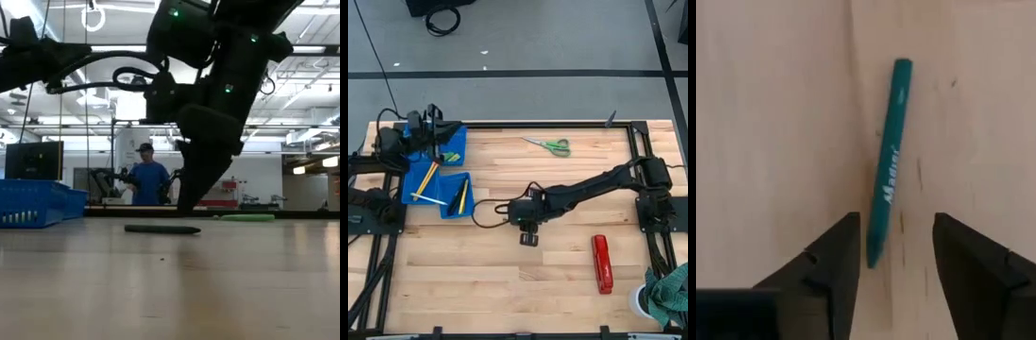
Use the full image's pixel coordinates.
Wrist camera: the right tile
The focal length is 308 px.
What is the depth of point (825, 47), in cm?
13.1
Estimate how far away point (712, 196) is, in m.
0.13
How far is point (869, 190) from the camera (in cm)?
13.0
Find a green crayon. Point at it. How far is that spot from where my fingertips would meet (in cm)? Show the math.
Where the fingertips would meet: pixel (900, 224), depth ≈ 10.9 cm
Green crayon: pixel (888, 162), depth ≈ 12.5 cm
Forward = object depth - fingertip depth = 12.5 - 10.9 = 1.6 cm
Right of the fingertips ≈ -0.3 cm
Down from the fingertips ≈ -2.2 cm
Total distance = √(forward² + right² + down²) = √(1.6² + (-0.3)² + (-2.2)²) = 2.7 cm
